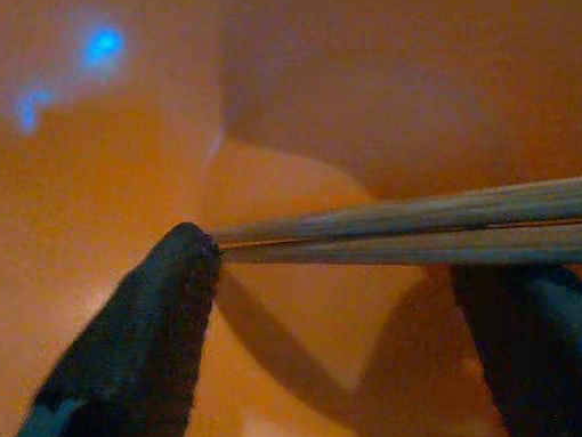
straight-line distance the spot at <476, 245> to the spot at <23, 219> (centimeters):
11.2
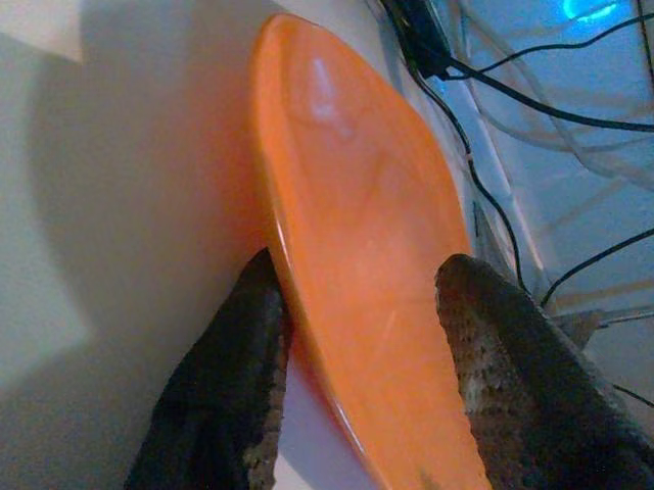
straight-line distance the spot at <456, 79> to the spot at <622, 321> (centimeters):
44.6
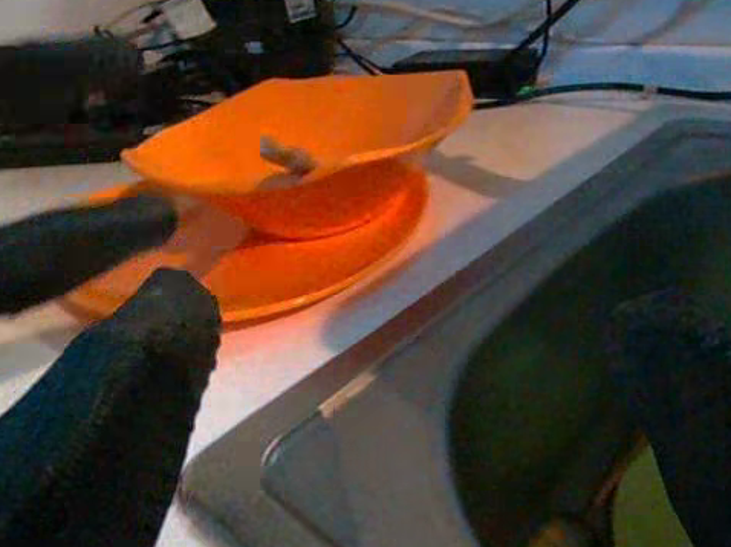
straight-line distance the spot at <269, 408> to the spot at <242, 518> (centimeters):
5.0
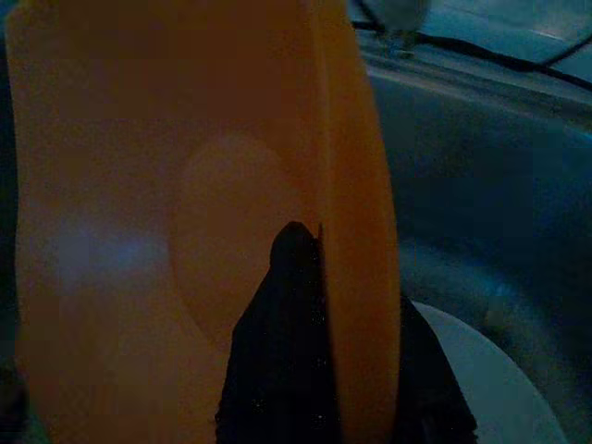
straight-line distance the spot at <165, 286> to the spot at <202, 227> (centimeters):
3.8
